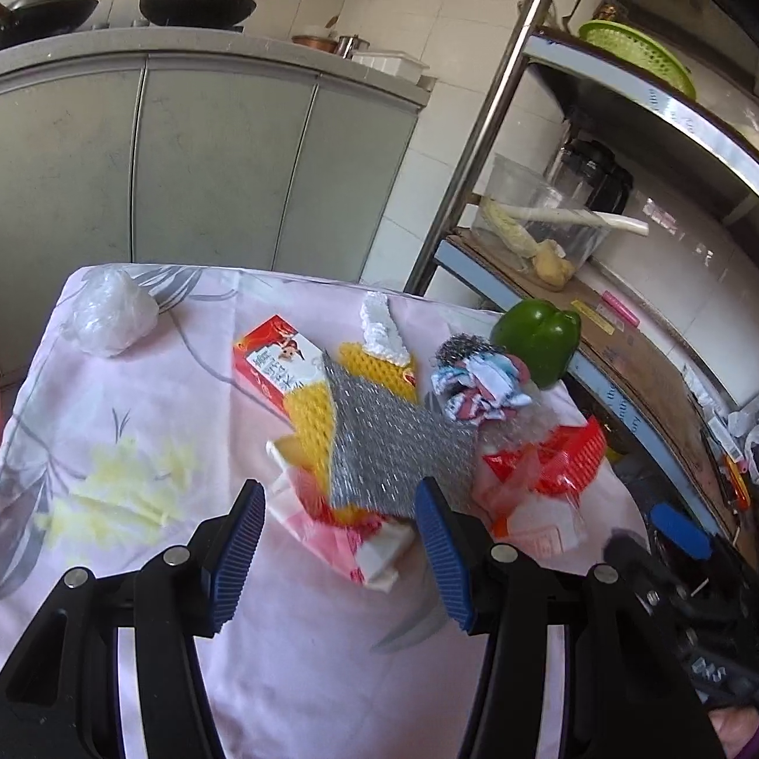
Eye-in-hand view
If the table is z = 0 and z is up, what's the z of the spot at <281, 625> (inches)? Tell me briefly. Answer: It's 0.0in up.
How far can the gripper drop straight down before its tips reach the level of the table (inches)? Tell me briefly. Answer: The drop is 2.6in.
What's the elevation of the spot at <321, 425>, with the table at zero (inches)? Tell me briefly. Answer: Its height is 1.7in.
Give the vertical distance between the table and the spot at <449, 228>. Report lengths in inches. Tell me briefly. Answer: Its height is 1.5in.
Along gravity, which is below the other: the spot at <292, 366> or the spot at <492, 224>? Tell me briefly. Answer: It's the spot at <292, 366>.
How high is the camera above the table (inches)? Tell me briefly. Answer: The camera is at 7.2in.
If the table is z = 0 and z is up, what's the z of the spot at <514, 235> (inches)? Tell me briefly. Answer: It's 2.8in up.
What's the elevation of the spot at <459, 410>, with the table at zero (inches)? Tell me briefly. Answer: Its height is 1.3in.
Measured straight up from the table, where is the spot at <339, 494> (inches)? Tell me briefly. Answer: It's 2.3in up.
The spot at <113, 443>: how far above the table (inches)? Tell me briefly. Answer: Its height is 0.0in.
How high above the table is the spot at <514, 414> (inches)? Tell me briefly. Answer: It's 1.9in up.
